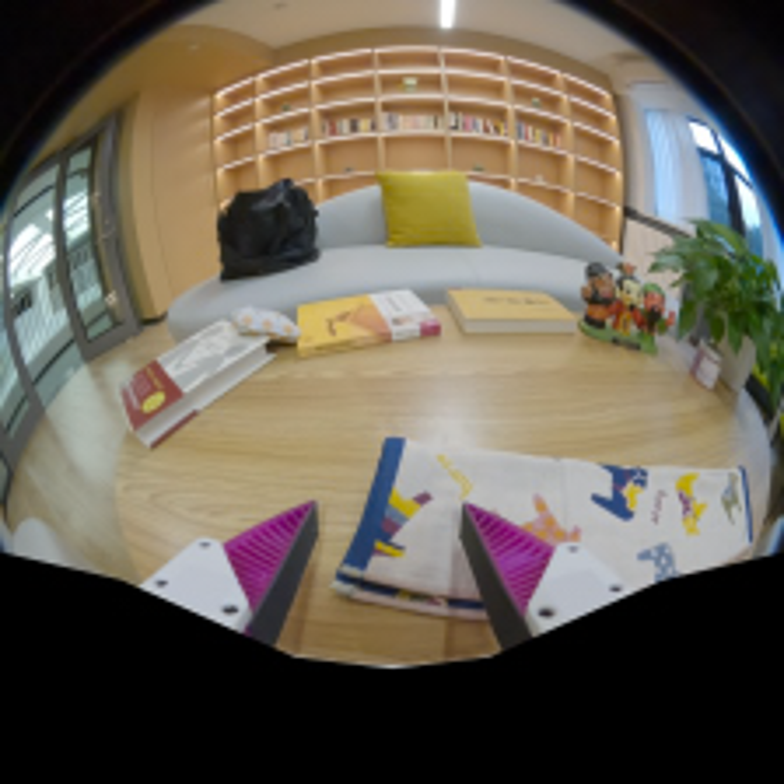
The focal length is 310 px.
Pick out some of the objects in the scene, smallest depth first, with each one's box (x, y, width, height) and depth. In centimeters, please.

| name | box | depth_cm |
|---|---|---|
| folded printed cloth | [332, 438, 420, 174] | 16.7 |
| thick red white book | [119, 322, 154, 126] | 29.6 |
| white patterned pouch | [231, 304, 70, 39] | 38.3 |
| colorful cartoon figurine | [581, 262, 35, 67] | 39.5 |
| colorful cartoon figurine | [609, 262, 31, 74] | 40.6 |
| closed yellow book | [298, 290, 143, 67] | 43.1 |
| closed yellow book | [448, 290, 130, 42] | 45.0 |
| black bag | [217, 178, 101, 102] | 82.4 |
| yellow pillow | [378, 172, 105, 76] | 110.2 |
| light gray sofa | [168, 182, 452, 158] | 123.0 |

